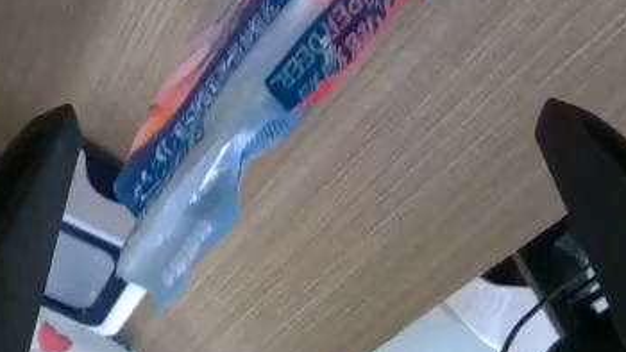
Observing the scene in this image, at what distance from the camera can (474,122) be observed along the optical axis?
270 mm

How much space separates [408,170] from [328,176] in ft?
0.133

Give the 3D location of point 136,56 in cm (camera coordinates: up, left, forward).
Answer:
(6.2, 9.1, 29.2)

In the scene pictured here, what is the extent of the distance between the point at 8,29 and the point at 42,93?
3.9 cm

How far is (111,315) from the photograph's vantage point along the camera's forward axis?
0.349m

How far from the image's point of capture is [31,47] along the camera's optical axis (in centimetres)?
30.4

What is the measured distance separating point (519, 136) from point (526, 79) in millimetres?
28

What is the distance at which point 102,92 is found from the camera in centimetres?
30.8

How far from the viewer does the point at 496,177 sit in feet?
0.927

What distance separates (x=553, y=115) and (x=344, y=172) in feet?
0.596

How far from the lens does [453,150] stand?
0.919 ft

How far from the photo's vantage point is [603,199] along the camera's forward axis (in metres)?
0.106

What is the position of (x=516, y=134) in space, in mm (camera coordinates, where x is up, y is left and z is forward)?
(19, -90, 269)

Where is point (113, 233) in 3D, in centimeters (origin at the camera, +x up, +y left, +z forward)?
(-3.3, 11.6, 33.3)

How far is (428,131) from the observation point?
278 mm

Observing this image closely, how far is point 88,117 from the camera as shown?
0.319 meters
